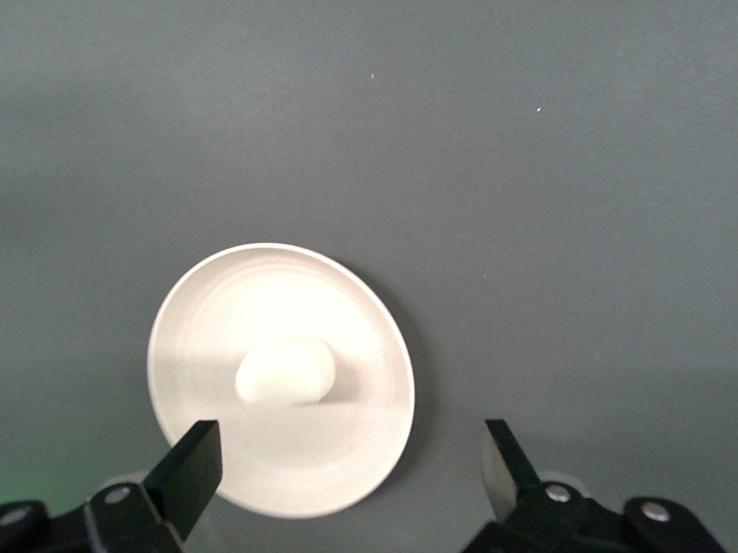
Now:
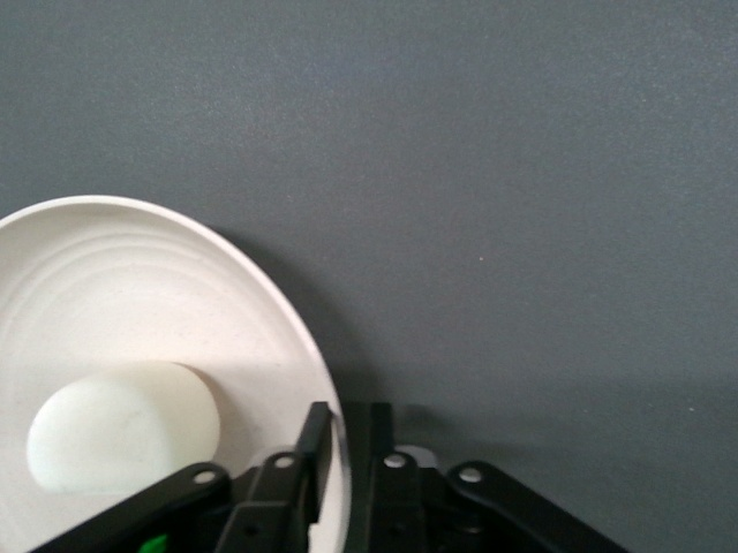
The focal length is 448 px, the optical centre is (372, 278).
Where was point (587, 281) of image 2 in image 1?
[538, 287]
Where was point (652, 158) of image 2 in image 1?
[573, 221]
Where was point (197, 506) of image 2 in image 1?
on the gripper
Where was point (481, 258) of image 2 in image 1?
[480, 274]
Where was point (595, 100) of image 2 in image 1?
[543, 189]
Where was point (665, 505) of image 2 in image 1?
[580, 407]
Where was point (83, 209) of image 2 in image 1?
[259, 249]
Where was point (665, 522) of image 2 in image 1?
[579, 416]
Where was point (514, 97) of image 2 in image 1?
[499, 185]
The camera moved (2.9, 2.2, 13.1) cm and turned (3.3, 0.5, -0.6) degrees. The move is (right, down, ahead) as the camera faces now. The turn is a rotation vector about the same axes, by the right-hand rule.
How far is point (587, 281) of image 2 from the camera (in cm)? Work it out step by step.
In image 1: (538, 287)
Lens distortion: small
With the camera's turn undone = (538, 287) rotated by (-3.3, -0.5, 0.6) degrees = (534, 315)
Disparity in x = 534 - 587 = -53 px
Pixels from centre = 534 - 372 = 162 px
Depth = (focal length × move right - pixels from centre × move ahead) / disparity = (448 × 2.9 - 162 × 13.1) / (-53) = (1299.2 - 2122.2) / (-53) = -823 / (-53) = 15.5 cm
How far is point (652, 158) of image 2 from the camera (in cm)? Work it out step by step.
In image 1: (573, 221)
Lens distortion: small
With the camera's turn undone = (573, 221) rotated by (-3.3, -0.5, 0.6) degrees = (568, 249)
Disparity in y = 249 - 158 = 91 px
Pixels from centre = 249 - 278 = -29 px
Depth = (focal length × move down - pixels from centre × move ahead) / disparity = (448 × 2.2 - (-29) × 13.1) / 91 = (985.6 - (-379.9)) / 91 = 1365.5 / 91 = 15.0 cm
